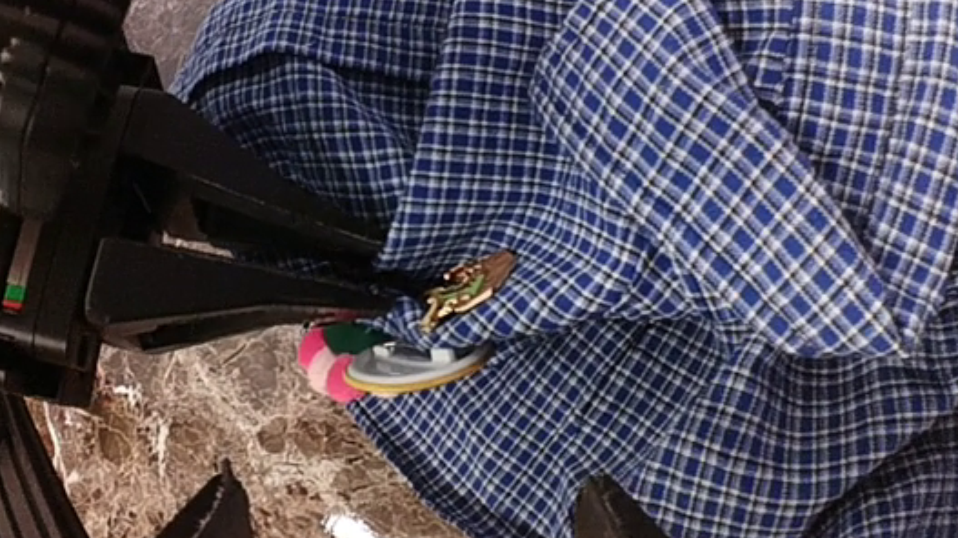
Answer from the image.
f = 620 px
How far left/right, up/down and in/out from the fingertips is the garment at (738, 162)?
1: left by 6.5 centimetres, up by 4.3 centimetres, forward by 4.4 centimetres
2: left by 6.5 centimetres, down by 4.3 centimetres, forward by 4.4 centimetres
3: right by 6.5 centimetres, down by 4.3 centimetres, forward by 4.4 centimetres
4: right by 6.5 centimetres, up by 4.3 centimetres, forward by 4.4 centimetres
4: right by 6.5 centimetres, up by 4.3 centimetres, forward by 4.4 centimetres
